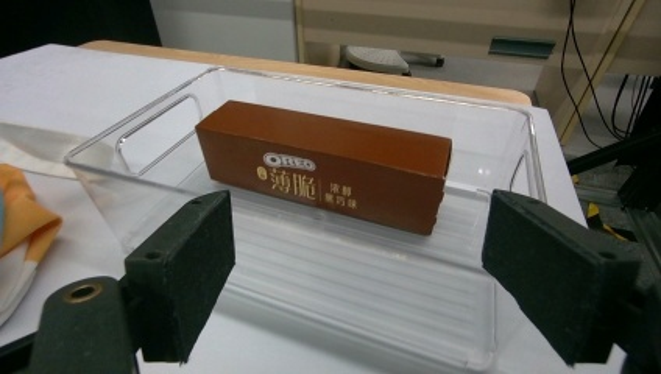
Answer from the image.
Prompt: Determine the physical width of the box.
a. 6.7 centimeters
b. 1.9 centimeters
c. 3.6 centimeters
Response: a. 6.7 centimeters

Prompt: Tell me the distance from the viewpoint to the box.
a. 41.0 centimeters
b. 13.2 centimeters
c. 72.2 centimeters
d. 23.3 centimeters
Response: d. 23.3 centimeters

